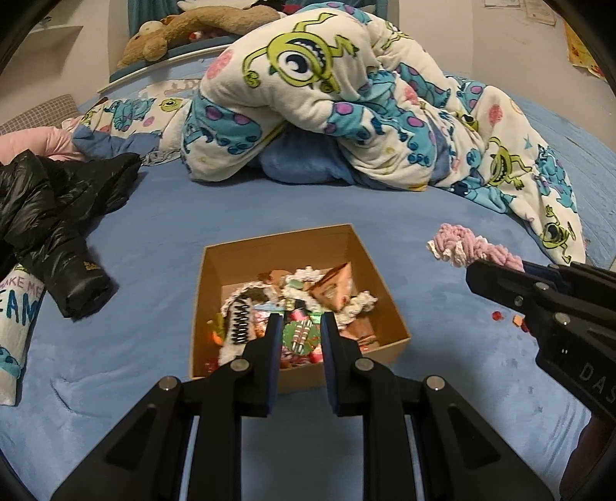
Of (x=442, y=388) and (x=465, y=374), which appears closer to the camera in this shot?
(x=442, y=388)

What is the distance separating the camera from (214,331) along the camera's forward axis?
0.246m

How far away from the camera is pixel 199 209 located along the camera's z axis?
0.513 m

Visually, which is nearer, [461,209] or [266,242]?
[266,242]

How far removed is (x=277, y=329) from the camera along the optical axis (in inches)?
4.18

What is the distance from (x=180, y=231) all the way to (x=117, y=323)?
239mm

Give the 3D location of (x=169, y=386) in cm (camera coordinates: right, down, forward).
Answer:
(-4.4, 4.3, 6.2)

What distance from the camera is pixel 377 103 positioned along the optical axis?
477 millimetres

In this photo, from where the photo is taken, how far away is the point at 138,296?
32.4 centimetres

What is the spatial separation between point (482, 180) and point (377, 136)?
0.372 metres

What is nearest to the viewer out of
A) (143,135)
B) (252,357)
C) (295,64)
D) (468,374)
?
(252,357)

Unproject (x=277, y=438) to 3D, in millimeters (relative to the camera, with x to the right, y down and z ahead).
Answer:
(-25, 183, 189)

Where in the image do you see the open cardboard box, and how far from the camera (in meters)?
[216,270], 0.320 meters

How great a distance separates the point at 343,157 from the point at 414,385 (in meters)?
0.540

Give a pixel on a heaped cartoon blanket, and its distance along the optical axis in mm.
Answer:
(347, 96), 420 mm

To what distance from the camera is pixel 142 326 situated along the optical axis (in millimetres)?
282

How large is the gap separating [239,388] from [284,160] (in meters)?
0.532

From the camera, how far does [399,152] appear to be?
0.476 m

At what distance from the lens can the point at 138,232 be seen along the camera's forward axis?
18.04 inches

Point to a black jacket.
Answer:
(58, 216)

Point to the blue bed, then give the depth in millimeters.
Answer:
[154,239], 436 millimeters
